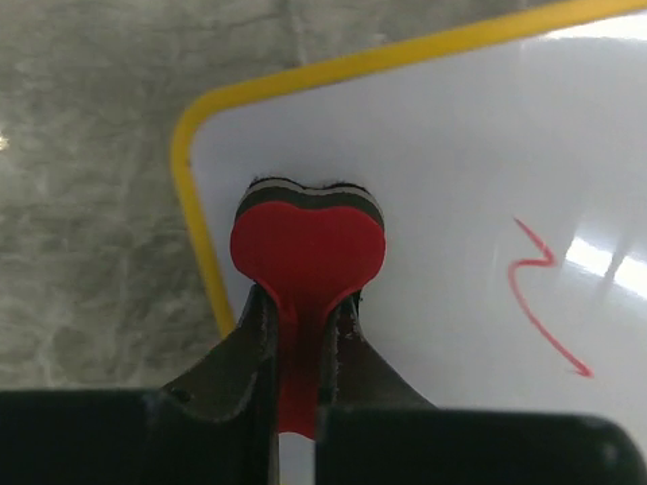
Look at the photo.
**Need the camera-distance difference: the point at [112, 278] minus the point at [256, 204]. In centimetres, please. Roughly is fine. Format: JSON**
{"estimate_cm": 4}

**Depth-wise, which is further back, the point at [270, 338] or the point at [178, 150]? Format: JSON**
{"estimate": "point at [178, 150]"}

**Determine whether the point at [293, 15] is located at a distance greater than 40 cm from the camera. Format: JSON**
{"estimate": false}

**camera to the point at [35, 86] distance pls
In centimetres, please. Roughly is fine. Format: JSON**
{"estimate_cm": 14}

